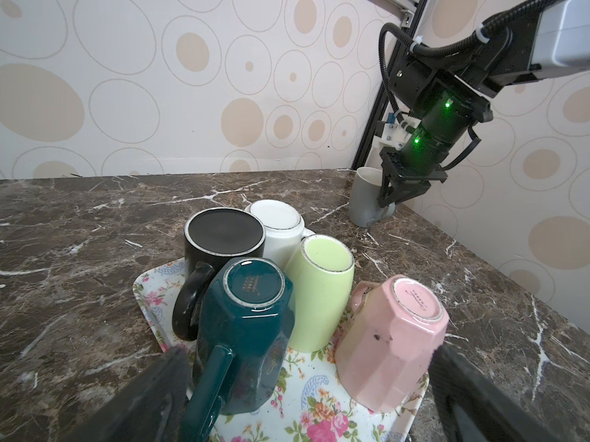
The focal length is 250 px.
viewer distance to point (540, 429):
5.6 centimetres
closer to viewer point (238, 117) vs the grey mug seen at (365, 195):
The grey mug seen at (365, 195)
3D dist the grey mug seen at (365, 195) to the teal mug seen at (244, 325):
37.4 centimetres
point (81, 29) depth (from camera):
38.5 centimetres
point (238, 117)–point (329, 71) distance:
26.3 centimetres
